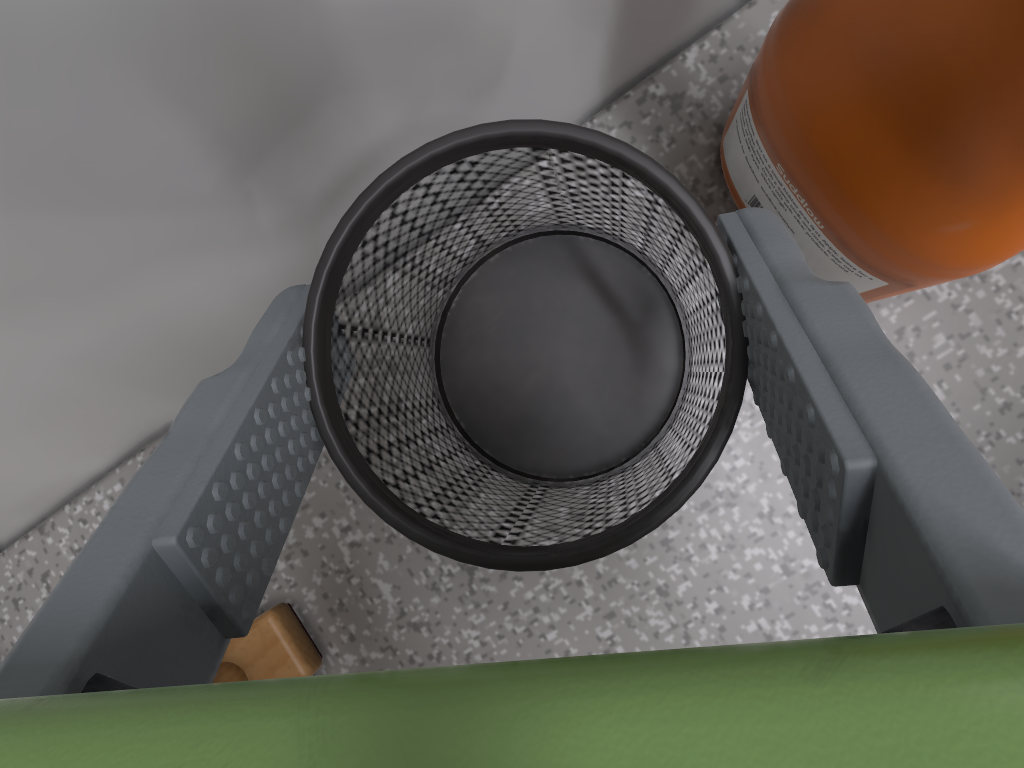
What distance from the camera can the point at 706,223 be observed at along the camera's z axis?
4.55 inches

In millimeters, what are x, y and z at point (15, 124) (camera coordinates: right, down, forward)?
(-78, -41, 106)

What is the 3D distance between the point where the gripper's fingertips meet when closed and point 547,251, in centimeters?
7.4

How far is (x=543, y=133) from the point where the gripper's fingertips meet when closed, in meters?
0.035

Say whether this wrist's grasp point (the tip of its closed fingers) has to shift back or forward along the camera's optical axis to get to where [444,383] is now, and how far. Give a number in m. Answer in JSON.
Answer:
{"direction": "forward", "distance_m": 0.076}

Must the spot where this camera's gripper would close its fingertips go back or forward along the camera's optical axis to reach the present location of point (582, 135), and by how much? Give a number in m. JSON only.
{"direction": "back", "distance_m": 0.026}

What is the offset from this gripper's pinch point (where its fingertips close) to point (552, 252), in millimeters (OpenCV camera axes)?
(11, -21, 70)

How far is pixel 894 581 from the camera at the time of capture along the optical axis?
0.072 meters

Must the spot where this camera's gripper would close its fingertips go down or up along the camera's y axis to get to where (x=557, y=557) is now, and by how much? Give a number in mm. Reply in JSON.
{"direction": "down", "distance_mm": 52}

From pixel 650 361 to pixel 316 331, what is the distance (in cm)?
11.6

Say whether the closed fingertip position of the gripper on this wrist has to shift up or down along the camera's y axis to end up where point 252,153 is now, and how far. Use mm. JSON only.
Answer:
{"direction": "up", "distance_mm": 30}

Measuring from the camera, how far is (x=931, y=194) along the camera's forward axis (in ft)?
0.455

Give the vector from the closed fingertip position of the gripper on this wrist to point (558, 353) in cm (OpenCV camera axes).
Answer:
(1.3, 1.1, 7.0)

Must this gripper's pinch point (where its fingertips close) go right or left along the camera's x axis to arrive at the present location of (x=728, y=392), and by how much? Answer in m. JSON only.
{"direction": "right", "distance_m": 0.035}

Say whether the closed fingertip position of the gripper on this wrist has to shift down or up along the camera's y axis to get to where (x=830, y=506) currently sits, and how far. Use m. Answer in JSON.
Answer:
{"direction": "down", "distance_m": 0.036}

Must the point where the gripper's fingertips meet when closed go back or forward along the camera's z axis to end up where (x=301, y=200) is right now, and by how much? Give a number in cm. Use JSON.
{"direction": "forward", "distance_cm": 3.6}

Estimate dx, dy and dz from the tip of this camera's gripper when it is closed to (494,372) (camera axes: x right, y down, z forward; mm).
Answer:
(-8, 17, 74)

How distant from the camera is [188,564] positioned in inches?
3.47

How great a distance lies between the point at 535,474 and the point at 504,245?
0.074 m
